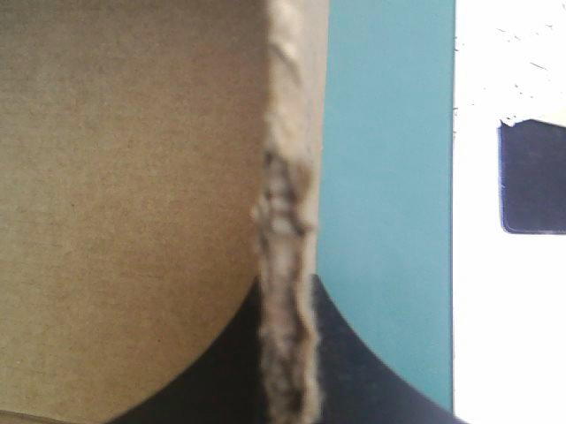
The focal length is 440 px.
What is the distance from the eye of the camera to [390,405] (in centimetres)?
6.4

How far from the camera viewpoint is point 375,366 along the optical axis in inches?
3.01

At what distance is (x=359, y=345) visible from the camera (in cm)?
8.4

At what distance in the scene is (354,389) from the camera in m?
0.07

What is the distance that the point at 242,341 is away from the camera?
0.275 ft

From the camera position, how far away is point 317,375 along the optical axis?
2.90 inches
